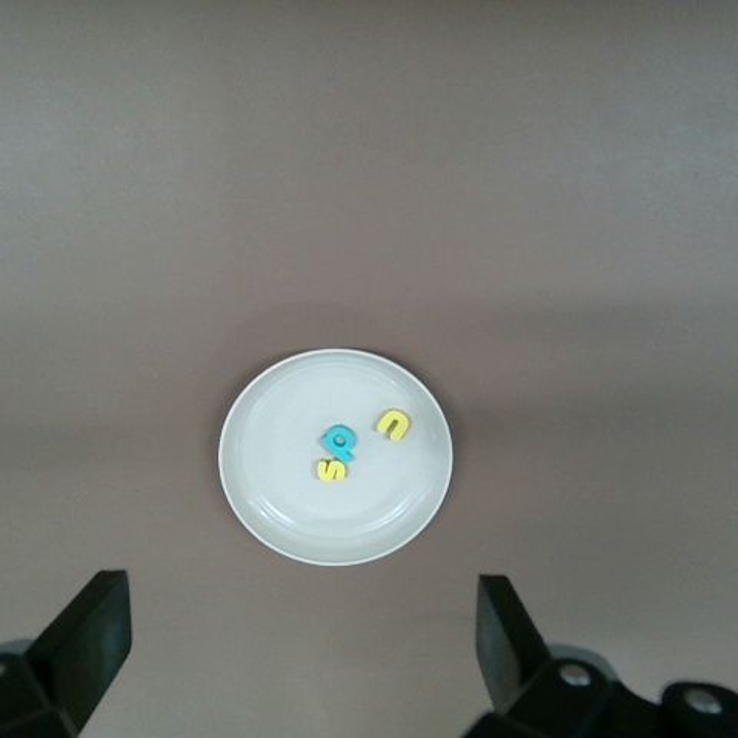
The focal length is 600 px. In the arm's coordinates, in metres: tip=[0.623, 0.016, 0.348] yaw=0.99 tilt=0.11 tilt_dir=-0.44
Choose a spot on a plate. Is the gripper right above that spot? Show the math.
Plate: pixel (346, 521)
Where the gripper would land: (324, 353)
Error right in the picture ≈ 0.017 m
Error up in the picture ≈ -0.160 m
Picture right, in the arm's axes = (cos(yaw), sin(yaw)) = (cos(0.99), sin(0.99)) = (0.549, 0.836)
Picture up, in the arm's axes = (-sin(yaw), cos(yaw)) = (-0.836, 0.549)
Move = error right × picture right + error up × picture up = 0.017 × (0.549, 0.836) + (-0.160) × (-0.836, 0.549) = (0.143, -0.074) m
New position = tip + move = (0.623, 0.016) + (0.143, -0.074) = (0.766, -0.058) m
Length of the move = √(0.143² + (-0.074)²) = 0.161 m
Lined up (within 0.02 m)? 0.161 ≥ 0.02, so no
